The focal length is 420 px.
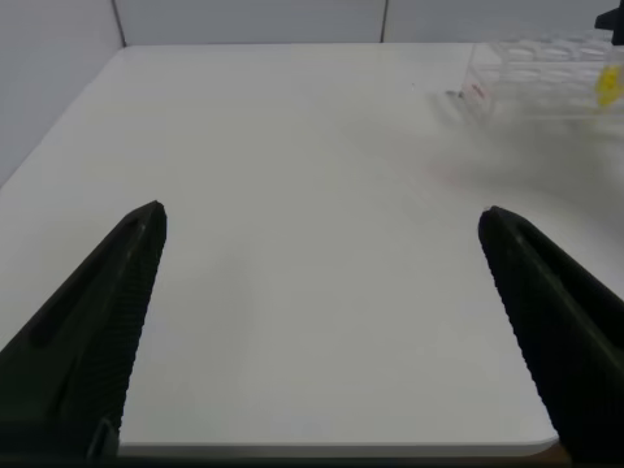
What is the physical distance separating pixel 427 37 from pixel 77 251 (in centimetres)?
57.9

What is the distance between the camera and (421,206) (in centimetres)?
36.0

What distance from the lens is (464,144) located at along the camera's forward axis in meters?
0.433

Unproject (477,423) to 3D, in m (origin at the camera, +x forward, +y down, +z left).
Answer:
(0.229, 0.101, -0.088)

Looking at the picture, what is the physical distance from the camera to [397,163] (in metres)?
0.405

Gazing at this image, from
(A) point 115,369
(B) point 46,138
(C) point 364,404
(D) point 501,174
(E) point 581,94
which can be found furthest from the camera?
(E) point 581,94

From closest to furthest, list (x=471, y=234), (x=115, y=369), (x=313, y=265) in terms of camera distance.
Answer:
(x=115, y=369) → (x=313, y=265) → (x=471, y=234)

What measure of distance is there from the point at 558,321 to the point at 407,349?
18.4cm

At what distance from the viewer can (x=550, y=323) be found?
0.087 meters

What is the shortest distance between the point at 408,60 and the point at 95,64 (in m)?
0.426

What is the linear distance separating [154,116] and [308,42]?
11.41 inches

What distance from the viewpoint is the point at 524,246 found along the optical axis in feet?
0.319

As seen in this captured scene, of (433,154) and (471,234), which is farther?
(433,154)

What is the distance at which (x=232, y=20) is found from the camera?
0.605 metres

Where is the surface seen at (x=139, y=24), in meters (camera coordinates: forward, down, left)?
(0.598, -0.310, 0.254)

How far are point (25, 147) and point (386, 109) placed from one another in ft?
1.255

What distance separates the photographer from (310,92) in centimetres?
51.1

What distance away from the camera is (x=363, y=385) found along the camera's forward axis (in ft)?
0.792

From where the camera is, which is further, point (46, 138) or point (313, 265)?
point (46, 138)

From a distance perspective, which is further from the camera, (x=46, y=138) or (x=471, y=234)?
(x=46, y=138)

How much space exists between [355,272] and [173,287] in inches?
5.05

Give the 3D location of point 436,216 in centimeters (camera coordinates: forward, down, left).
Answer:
(35.1, -1.4, -10.1)

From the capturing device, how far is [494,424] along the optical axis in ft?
0.753
